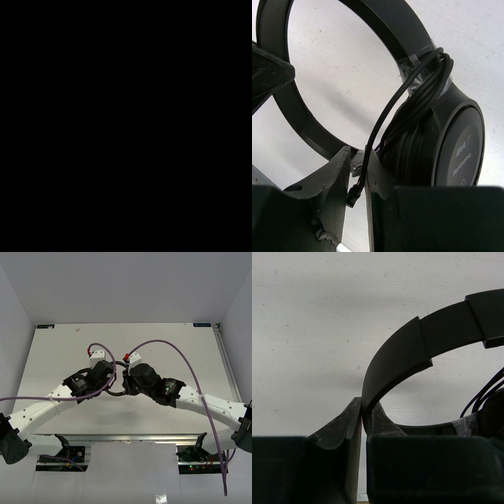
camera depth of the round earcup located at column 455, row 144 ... 12.0 centimeters.
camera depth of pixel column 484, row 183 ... 30.8 centimeters.
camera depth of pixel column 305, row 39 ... 36.7 centimeters.
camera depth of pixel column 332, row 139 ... 20.6 centimeters.
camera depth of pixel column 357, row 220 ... 32.2 centimeters.
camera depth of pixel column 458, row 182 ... 13.4 centimeters.
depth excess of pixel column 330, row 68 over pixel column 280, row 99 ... 17.7 centimeters.
